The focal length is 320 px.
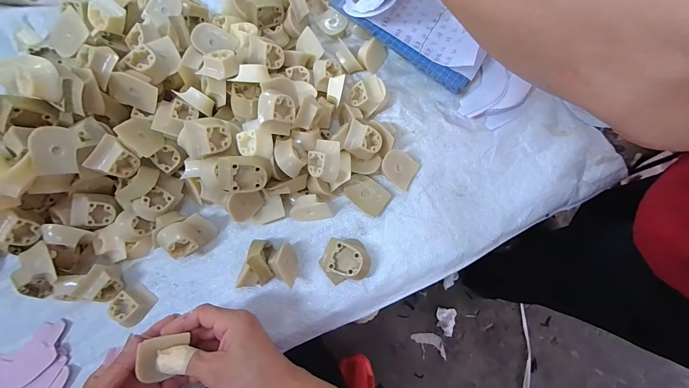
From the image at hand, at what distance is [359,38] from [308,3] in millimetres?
89

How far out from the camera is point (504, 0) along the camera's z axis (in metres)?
0.173

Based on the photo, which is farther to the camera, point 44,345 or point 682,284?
point 44,345

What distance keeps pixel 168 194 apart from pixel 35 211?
0.154m

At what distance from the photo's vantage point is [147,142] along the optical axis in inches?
14.21

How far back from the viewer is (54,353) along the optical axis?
377 mm

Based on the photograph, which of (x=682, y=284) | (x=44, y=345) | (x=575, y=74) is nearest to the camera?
(x=575, y=74)

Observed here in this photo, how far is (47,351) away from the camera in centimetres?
37.8

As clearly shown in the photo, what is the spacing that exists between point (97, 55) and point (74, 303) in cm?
29.5

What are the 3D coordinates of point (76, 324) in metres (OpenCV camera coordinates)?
(-0.327, 0.159, 0.389)

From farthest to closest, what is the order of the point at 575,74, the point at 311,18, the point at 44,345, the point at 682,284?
the point at 311,18, the point at 44,345, the point at 682,284, the point at 575,74

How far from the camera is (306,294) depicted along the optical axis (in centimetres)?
38.9

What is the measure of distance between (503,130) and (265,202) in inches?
13.23

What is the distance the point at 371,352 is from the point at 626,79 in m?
1.016

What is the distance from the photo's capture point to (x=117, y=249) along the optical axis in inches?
15.12

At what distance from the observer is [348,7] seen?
1.456 feet

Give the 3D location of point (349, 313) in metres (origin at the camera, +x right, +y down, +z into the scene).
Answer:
(0.006, 0.146, 0.390)

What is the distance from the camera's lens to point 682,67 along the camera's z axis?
0.119 metres

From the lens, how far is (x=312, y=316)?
38.3 cm

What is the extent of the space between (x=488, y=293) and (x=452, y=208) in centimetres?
48.8

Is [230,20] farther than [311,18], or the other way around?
[311,18]

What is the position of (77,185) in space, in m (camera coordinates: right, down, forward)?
(-0.314, -0.010, 0.374)

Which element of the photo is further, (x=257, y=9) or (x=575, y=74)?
(x=257, y=9)
